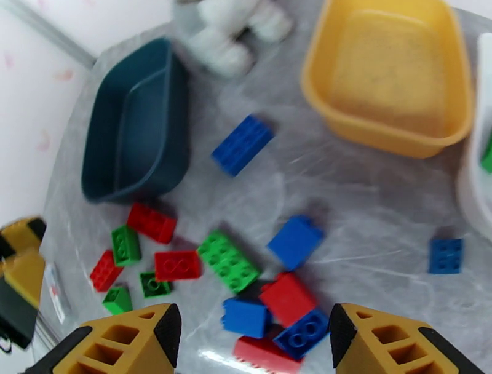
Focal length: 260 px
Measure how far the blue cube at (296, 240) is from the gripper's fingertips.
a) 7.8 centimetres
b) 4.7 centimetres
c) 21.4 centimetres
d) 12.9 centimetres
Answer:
d
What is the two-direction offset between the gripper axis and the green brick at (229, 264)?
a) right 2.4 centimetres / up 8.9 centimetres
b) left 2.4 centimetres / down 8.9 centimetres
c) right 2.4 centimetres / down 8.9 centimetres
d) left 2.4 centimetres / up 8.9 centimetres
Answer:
b
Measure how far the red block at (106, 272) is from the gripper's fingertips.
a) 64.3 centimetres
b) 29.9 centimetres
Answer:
b
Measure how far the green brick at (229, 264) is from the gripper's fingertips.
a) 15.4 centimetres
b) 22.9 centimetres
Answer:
a
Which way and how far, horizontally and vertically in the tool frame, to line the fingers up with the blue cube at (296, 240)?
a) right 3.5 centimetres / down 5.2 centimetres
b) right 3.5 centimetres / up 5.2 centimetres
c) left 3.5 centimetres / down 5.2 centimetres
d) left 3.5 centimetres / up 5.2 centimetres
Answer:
a
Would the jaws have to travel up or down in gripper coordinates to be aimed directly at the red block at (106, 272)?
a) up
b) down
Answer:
b
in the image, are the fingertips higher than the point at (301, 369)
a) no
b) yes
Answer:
b
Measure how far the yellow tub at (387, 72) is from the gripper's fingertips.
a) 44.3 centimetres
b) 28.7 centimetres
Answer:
b
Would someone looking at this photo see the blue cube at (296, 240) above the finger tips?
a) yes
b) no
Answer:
a
